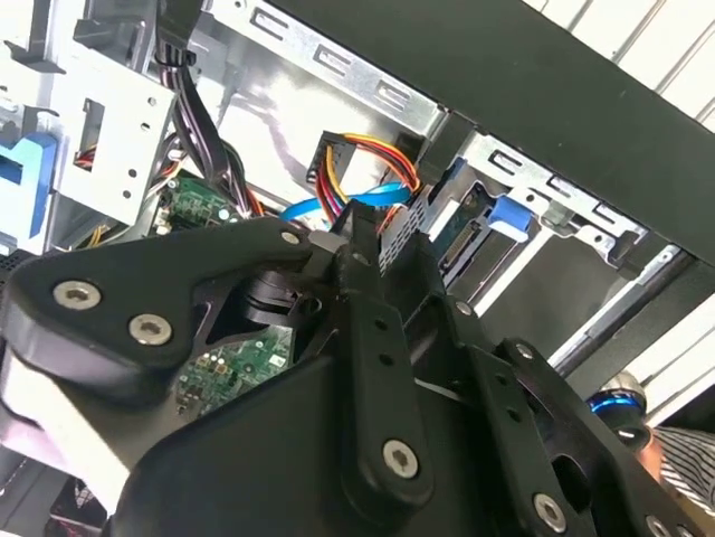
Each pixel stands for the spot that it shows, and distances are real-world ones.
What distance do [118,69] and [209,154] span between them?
0.060 m

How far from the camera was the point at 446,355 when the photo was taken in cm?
10.7

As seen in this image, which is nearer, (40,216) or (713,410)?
(40,216)

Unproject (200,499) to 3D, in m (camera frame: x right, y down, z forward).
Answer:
(-0.019, 0.028, 0.053)

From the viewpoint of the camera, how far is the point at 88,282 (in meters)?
0.070

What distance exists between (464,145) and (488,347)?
0.077 m

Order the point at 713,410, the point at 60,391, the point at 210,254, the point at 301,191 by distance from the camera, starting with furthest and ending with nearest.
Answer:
the point at 713,410 → the point at 301,191 → the point at 210,254 → the point at 60,391

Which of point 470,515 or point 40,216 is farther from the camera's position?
point 40,216

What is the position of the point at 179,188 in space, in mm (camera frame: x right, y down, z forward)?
(-132, -58, 331)

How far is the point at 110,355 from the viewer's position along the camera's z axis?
0.062 metres

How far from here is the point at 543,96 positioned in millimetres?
140

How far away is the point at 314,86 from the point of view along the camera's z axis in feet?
1.004

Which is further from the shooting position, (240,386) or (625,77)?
(240,386)

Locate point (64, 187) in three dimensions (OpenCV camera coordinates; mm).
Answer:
(-117, -32, 176)

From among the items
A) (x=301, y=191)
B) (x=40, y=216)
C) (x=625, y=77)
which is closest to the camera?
(x=625, y=77)

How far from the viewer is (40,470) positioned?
0.350m

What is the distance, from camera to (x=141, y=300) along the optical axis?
72 mm

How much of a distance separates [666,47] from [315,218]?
0.260m

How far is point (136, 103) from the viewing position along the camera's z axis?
6.20 inches

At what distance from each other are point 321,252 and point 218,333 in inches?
1.36

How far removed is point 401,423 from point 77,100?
163mm

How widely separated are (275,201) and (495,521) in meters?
0.311

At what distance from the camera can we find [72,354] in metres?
0.062
